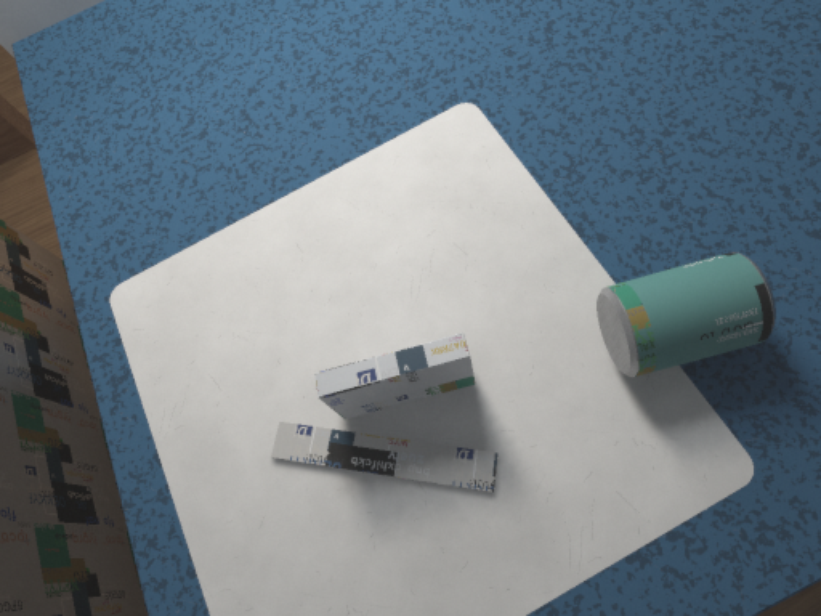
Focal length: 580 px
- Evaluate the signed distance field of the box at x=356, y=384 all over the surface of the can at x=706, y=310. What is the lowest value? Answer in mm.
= 115
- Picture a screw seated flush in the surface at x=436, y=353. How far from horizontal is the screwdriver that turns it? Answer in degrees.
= 90
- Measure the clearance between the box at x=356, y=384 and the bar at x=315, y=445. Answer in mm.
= 10
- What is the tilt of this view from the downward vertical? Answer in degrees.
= 24
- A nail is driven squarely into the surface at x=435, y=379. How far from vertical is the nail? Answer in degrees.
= 90
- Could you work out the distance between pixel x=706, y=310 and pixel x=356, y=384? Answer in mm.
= 262
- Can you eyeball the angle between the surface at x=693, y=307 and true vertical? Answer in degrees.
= 78
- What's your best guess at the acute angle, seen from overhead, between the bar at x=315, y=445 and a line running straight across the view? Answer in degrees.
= 9
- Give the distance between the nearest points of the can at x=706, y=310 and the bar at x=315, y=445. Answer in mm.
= 119
